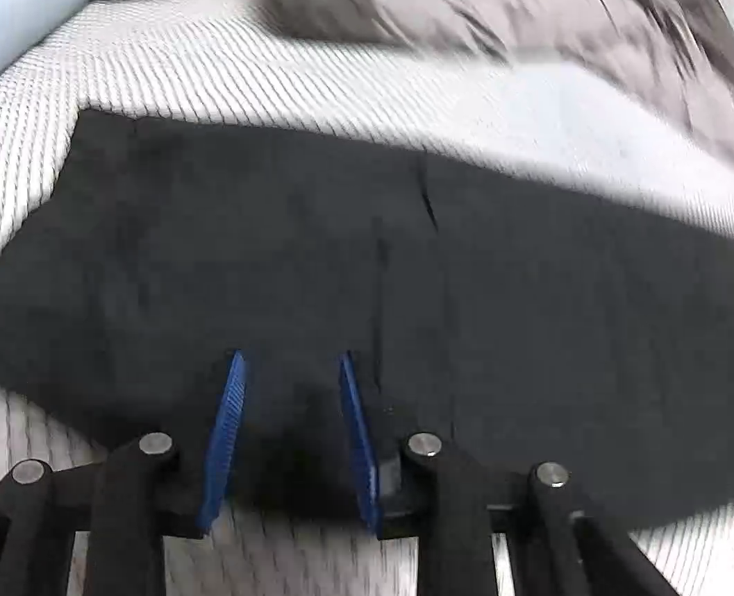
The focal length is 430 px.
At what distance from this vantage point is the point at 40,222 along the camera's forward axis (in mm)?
193

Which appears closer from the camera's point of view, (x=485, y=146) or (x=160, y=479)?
(x=160, y=479)

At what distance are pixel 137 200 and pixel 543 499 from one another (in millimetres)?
241

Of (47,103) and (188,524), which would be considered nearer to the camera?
(188,524)

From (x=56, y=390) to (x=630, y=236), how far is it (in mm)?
418

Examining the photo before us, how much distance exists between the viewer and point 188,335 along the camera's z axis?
0.19 m

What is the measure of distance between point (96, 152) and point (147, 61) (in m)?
0.18

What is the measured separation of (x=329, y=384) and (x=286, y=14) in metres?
0.43

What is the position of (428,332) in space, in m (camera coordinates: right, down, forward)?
(0.032, 0.018, 0.223)

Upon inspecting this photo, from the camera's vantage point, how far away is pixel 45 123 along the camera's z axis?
0.25 meters

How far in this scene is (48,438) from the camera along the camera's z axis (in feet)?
0.47

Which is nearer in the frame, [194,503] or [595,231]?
[194,503]

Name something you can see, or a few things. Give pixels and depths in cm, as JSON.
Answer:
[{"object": "black pants", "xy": [375, 261], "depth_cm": 23.9}]

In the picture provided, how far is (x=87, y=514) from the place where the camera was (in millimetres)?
60

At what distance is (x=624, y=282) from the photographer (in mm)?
287

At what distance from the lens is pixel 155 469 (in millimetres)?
70

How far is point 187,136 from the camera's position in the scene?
0.26 metres

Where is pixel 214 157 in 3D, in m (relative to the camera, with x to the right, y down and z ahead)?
(-0.096, -0.090, 0.250)
